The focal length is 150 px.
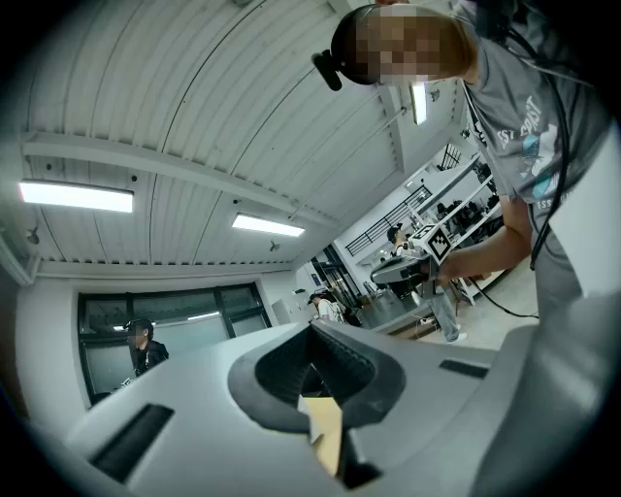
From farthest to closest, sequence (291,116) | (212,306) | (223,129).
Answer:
(212,306)
(291,116)
(223,129)

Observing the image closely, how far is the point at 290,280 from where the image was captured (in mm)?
4229

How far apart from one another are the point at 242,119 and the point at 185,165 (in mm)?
695

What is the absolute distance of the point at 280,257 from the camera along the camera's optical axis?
4047 millimetres

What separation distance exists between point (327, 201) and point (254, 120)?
2072 mm

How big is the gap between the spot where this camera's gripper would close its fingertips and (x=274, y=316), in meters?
3.428

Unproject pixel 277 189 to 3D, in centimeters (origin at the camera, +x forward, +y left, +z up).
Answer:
(202.5, 48.3, 86.4)

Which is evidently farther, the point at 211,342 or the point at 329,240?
the point at 329,240

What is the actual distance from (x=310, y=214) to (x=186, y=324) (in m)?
3.194

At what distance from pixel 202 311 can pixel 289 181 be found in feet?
9.729

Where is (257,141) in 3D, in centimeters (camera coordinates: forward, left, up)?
(129.1, 56.3, 113.7)

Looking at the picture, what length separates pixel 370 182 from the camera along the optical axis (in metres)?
3.128

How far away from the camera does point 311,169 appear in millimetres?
2040

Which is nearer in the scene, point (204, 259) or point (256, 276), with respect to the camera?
point (204, 259)

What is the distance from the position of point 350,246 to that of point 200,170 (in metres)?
3.807

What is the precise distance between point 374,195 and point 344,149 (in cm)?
147.9

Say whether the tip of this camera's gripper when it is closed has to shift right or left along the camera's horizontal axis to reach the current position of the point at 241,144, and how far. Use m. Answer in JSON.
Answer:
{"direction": "left", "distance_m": 0.721}

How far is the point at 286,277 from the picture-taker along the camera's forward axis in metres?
4.205

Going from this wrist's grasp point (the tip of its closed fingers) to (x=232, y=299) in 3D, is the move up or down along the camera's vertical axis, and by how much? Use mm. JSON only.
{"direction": "down", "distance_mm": 1124}

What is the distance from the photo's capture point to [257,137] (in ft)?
4.108

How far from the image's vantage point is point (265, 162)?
5.103 ft

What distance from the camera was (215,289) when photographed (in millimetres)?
2892

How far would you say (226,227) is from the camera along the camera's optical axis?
2.037 meters

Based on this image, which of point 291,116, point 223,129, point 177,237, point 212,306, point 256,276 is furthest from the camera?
point 256,276

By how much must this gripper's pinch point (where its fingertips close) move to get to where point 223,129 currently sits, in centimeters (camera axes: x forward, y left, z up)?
(89.8, 81.4, 115.5)

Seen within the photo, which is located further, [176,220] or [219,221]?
[219,221]

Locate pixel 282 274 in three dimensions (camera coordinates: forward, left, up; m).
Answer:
(4.161, 0.818, -0.738)
